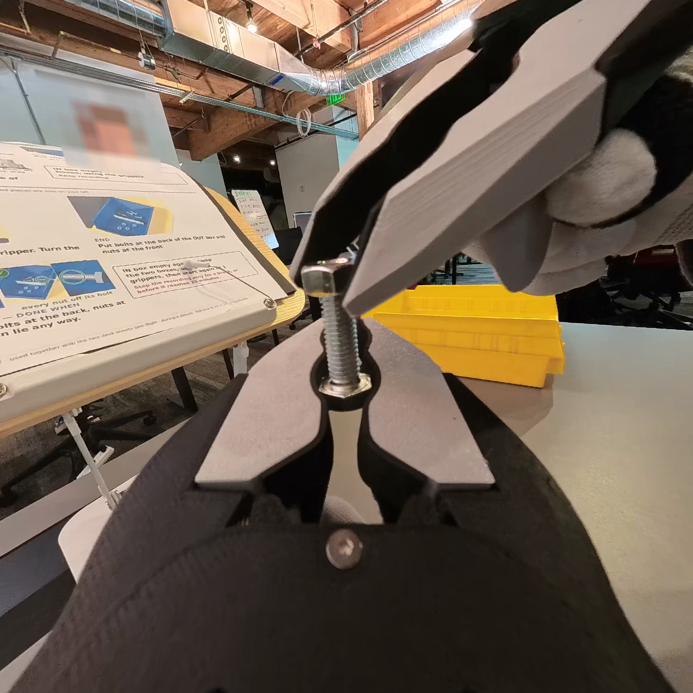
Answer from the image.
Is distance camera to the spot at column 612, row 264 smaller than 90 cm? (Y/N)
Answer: N
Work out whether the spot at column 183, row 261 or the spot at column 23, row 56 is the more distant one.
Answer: spot at column 23, row 56
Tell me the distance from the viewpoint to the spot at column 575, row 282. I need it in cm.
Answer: 13.3
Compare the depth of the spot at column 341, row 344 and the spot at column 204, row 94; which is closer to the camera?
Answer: spot at column 341, row 344
